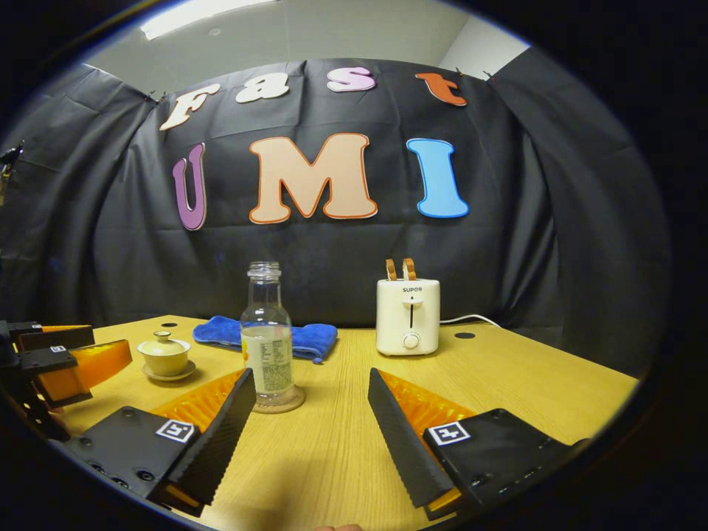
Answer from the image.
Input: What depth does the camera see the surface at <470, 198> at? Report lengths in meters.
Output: 0.645
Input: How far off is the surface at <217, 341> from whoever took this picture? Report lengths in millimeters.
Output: 421
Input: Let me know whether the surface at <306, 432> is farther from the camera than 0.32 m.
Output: No.
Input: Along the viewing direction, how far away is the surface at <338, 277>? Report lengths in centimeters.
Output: 63.4
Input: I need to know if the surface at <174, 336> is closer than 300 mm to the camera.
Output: No.
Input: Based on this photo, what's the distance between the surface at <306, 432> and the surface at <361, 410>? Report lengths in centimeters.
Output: 8.1
